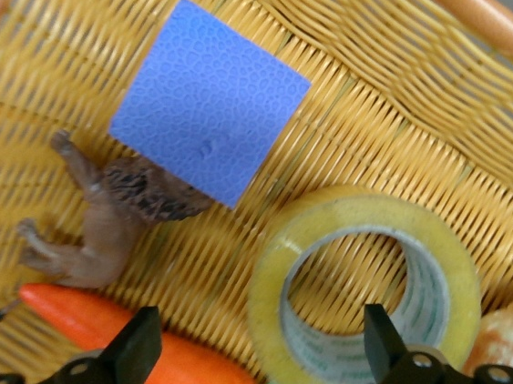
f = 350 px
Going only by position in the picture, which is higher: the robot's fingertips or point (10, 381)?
the robot's fingertips
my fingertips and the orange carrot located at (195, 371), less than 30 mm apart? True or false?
false
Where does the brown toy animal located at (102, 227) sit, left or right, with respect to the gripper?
left
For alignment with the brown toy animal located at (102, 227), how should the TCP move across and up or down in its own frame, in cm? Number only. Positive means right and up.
[-8.1, 3.6]
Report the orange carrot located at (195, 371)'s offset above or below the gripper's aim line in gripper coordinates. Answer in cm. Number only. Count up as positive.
-4.4
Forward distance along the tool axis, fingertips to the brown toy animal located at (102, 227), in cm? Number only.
1.6
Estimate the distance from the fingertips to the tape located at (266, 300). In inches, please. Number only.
0.2
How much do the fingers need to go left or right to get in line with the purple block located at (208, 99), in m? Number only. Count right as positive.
-0.019
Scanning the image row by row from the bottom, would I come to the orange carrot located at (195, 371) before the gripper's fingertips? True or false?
true
